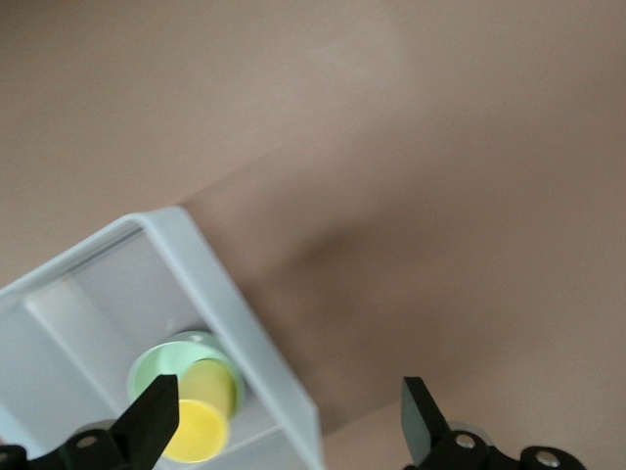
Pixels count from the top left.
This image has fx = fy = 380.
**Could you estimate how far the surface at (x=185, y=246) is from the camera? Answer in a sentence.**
The distance from the camera to the surface at (x=185, y=246) is 34.2 cm.

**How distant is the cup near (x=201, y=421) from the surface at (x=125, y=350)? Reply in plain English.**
Straight-line distance, the surface at (x=125, y=350) to the cup near (x=201, y=421): 15.3 cm.

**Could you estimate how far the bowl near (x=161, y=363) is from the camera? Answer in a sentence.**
The photo places the bowl near (x=161, y=363) at a depth of 42.7 cm.

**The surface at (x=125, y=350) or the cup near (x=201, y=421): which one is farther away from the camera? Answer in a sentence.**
Of the two, the surface at (x=125, y=350) and the cup near (x=201, y=421), the farther is the surface at (x=125, y=350).

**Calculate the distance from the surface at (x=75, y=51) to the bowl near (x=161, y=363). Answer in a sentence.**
distance from the surface at (x=75, y=51) to the bowl near (x=161, y=363) is roughly 33.0 cm

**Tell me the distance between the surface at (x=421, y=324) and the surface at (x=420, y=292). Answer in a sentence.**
The straight-line distance between the surface at (x=421, y=324) and the surface at (x=420, y=292) is 4.1 cm.

